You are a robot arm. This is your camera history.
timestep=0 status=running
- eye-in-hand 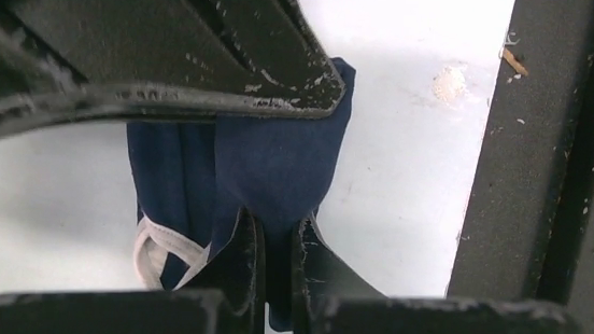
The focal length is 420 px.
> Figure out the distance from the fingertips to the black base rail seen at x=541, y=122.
10.4 centimetres.
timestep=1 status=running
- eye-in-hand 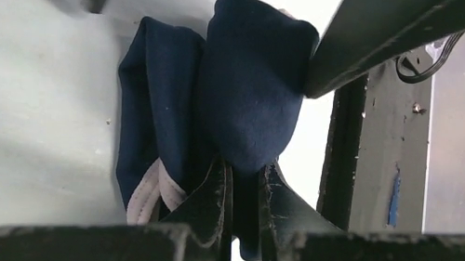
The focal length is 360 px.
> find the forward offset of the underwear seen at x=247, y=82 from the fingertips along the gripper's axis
0.5 centimetres.
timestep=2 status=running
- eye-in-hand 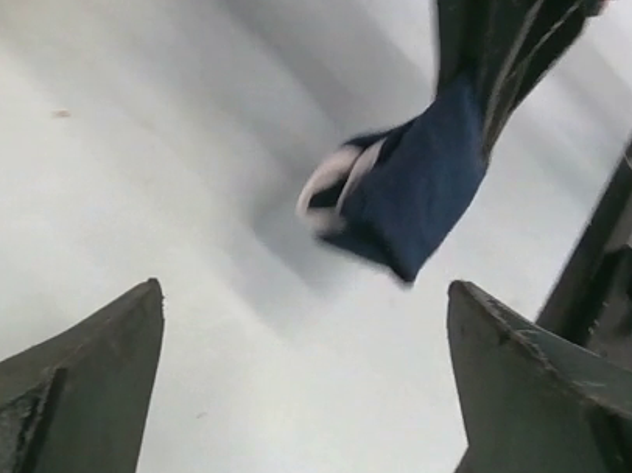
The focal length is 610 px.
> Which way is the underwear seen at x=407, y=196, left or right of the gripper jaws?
Right.
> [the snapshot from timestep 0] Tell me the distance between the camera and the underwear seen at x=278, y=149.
12.6 centimetres.
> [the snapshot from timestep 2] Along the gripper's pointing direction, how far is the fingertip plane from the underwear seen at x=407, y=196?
7.4 centimetres.
